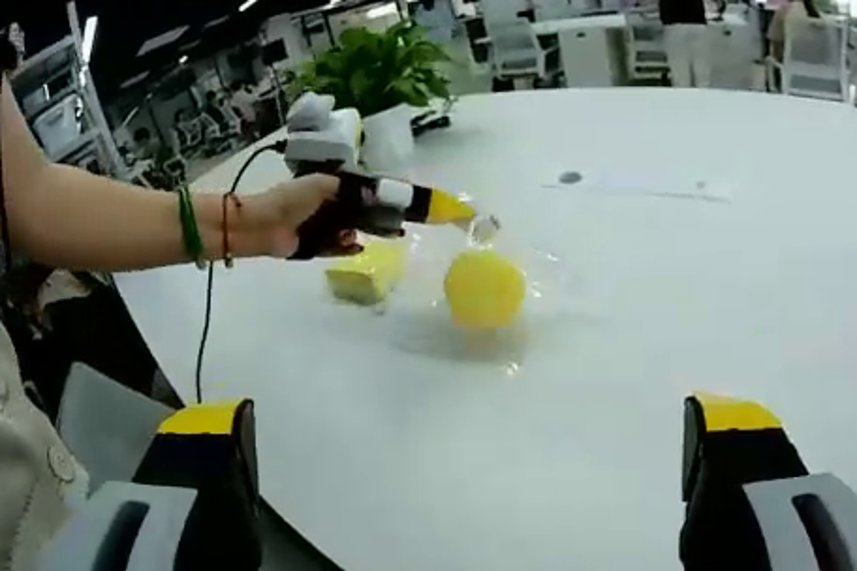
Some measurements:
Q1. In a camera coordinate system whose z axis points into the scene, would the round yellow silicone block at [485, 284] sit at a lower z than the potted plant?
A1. yes

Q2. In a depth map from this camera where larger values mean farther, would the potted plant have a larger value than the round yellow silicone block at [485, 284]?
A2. yes

